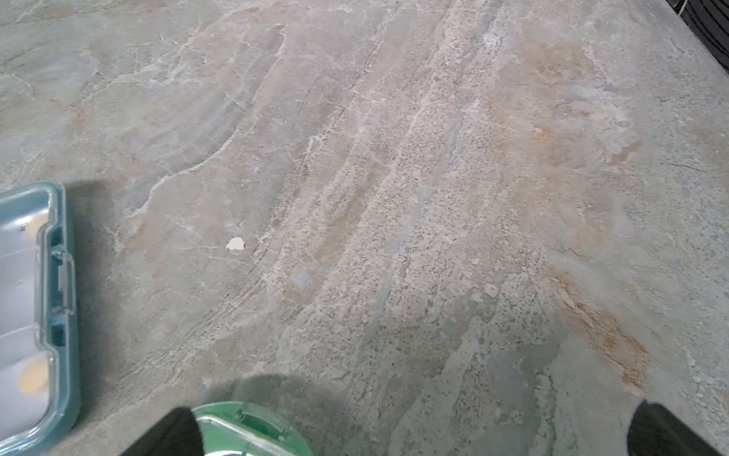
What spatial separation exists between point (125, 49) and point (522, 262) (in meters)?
0.29

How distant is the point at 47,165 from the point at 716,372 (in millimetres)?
340

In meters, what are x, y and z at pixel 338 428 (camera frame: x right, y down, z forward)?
(-0.009, 0.070, 0.177)

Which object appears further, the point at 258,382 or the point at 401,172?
the point at 401,172

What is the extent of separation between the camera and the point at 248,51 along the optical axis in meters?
0.31

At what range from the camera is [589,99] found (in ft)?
0.91

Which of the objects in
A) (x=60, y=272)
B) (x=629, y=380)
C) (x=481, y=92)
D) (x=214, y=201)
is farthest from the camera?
(x=481, y=92)

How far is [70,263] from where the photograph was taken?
208mm

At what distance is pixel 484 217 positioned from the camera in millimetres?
227

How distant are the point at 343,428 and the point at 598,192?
0.17 metres

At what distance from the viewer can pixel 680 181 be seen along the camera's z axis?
0.24m

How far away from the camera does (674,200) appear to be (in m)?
0.23

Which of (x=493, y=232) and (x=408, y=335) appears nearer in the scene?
(x=408, y=335)

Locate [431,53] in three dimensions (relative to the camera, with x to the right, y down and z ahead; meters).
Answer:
(0.050, -0.120, 0.306)

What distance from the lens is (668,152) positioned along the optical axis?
0.25 metres

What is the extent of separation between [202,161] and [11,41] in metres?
0.19

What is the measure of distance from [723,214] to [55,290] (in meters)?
0.33

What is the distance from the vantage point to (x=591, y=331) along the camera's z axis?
0.19 metres

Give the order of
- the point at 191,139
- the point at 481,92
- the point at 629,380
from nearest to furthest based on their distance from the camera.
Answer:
the point at 629,380 → the point at 191,139 → the point at 481,92

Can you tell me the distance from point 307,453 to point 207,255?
0.10 metres

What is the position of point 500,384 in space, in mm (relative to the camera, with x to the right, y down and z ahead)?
(57, 59, 184)

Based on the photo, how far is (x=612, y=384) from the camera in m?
0.18

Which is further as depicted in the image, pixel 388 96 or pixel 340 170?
pixel 388 96
